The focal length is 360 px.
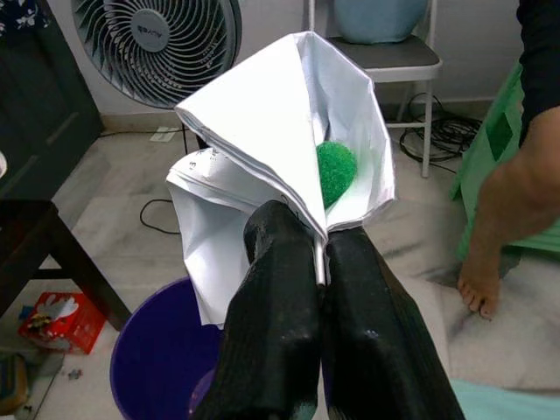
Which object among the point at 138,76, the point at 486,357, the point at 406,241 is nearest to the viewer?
the point at 138,76

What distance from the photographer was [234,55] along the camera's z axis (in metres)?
0.564

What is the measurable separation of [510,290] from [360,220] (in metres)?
1.065

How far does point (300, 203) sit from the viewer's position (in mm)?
79

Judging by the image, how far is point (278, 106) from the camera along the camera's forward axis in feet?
0.312

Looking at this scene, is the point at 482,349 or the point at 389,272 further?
the point at 482,349

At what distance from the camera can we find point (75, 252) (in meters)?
0.745

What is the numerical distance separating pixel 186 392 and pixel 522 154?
0.800 m

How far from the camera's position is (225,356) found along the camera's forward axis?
59mm

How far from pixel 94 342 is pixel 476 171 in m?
1.130

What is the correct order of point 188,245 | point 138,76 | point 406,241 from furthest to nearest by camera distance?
point 406,241 → point 138,76 → point 188,245

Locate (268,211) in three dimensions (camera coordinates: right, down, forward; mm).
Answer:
(-3, 0, 88)

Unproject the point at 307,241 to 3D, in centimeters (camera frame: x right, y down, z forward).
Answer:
(0.6, 0.6, 7.1)

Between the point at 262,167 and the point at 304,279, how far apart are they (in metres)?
0.032

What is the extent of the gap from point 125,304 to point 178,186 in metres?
0.987

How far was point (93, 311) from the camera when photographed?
2.983 feet

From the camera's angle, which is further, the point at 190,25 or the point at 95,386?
the point at 95,386

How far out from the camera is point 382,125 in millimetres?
98

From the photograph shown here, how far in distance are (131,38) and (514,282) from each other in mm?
1065

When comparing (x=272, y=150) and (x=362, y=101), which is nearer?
(x=272, y=150)

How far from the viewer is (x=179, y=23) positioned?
540 mm

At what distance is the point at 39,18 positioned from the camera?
1147 mm

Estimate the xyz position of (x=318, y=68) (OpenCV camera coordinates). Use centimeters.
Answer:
(1.3, -4.6, 11.6)
